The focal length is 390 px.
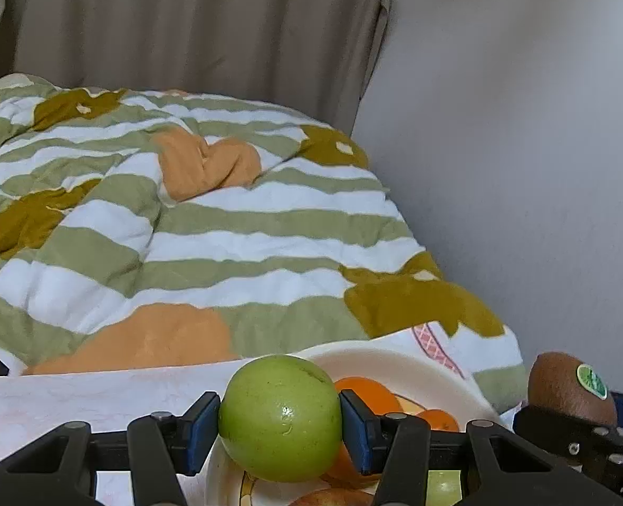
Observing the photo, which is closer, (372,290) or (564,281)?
(372,290)

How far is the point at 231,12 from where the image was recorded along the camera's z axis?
1008mm

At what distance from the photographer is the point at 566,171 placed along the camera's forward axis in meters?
0.601

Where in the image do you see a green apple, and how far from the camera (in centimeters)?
(280, 418), 12.2 centimeters

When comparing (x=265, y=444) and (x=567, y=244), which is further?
(x=567, y=244)

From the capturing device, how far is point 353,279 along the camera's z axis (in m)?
0.570

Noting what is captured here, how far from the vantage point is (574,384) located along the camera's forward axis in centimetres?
14.7

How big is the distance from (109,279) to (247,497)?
0.379m

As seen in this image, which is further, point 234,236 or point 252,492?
point 234,236

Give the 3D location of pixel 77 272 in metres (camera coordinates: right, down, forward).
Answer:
(-0.284, 0.016, 0.421)

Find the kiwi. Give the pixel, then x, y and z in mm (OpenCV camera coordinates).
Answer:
(568, 389), at (121, 57, 146)

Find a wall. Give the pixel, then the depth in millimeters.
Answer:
(544, 153), 643 millimeters

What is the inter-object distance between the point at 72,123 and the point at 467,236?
93.2 cm

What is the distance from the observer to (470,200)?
2.713 ft

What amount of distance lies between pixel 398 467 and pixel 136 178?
61.5 cm

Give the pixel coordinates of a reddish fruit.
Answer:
(333, 500)

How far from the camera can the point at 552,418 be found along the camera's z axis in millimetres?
135

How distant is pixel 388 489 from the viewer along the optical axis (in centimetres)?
6.6

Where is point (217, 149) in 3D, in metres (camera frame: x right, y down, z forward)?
(-0.182, -0.209, 0.749)

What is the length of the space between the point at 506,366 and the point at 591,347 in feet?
0.840

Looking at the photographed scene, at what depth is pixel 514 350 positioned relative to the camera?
0.476 meters

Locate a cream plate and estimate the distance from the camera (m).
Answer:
(391, 360), 0.246 m
